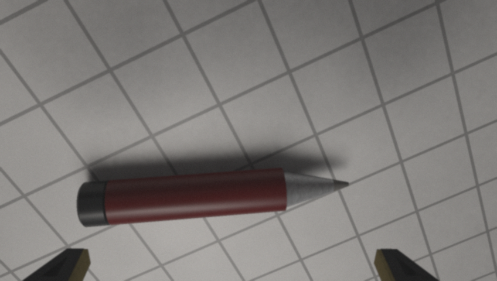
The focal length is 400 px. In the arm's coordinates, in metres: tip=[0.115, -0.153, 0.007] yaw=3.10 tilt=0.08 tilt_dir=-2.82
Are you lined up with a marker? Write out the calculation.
Marker: pixel (197, 195)
Going straight down, the gripper lands at: (226, 181)
Error right in the image ≈ -0.011 m
Error up in the image ≈ -0.003 m
Image right, in the arm's axes = (cos(yaw), sin(yaw)) = (cos(3.10), sin(3.10)) = (-0.999, 0.042)
Image up, in the arm's axes = (-sin(yaw), cos(yaw)) = (-0.042, -0.999)
Move = error right × image right + error up × image up = -0.011 × (-0.999, 0.042) + (-0.003) × (-0.042, -0.999) = (0.011, 0.003) m
New position = tip + move = (0.115, -0.153) + (0.011, 0.003) = (0.126, -0.150) m
Distance to move = √(0.011² + 0.003²) = 0.011 m
Lined up (within 0.02 m)? 0.011 < 0.02, so yes
